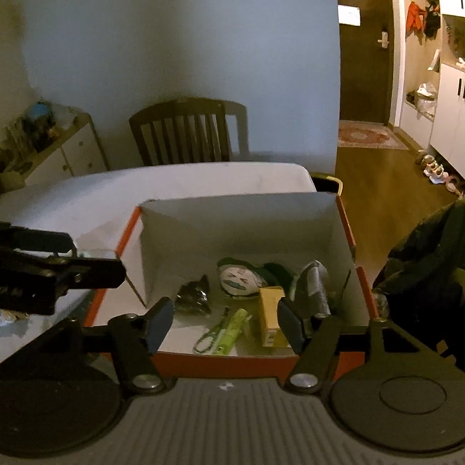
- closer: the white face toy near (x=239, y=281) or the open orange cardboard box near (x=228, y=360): The open orange cardboard box.
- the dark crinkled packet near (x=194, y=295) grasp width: 4cm.
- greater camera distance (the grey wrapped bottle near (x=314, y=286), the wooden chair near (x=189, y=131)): The wooden chair.
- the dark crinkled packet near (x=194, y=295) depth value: 34cm.
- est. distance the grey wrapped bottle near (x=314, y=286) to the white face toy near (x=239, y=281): 9cm.
